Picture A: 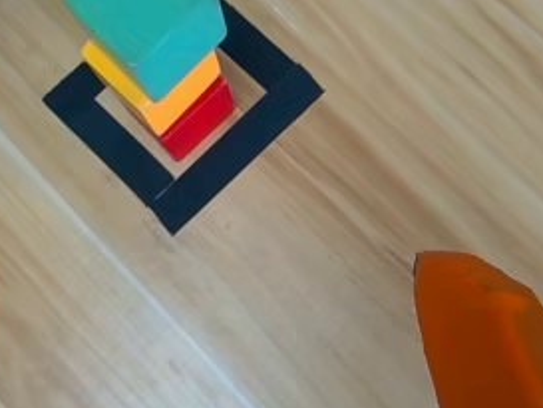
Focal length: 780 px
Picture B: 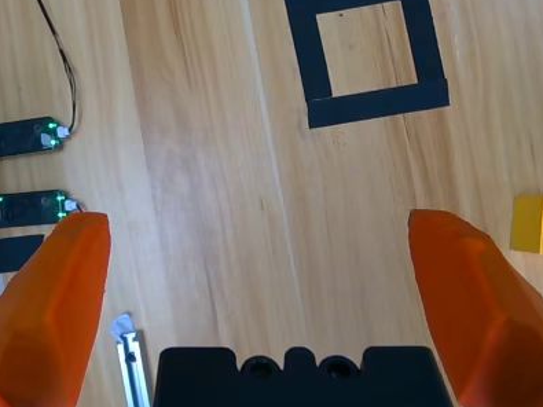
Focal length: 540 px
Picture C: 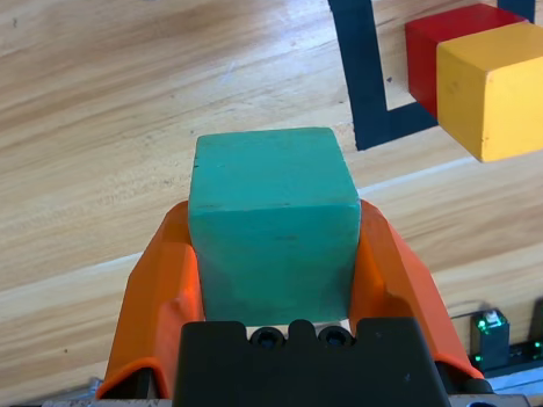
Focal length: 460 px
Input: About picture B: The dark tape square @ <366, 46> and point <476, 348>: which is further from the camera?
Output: The dark tape square @ <366, 46>.
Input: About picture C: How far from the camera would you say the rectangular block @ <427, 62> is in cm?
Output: 21.7 centimetres.
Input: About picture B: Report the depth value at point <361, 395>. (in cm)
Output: 7.6 centimetres.
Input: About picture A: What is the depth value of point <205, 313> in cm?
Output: 37.2 centimetres.
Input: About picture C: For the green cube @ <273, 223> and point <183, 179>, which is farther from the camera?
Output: Point <183, 179>.
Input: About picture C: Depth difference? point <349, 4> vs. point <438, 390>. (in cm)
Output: 15.6 centimetres.
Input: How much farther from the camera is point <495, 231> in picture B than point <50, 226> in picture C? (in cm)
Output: 11.7 centimetres.
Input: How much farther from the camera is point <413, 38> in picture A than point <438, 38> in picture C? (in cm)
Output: 18.5 centimetres.
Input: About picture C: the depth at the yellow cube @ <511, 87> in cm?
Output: 17.3 centimetres.
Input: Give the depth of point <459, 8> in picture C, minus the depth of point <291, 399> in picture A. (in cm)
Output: -13.0 centimetres.
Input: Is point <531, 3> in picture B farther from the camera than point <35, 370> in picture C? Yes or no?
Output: Yes.
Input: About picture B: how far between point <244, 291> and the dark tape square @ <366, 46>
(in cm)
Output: 19.6 centimetres.
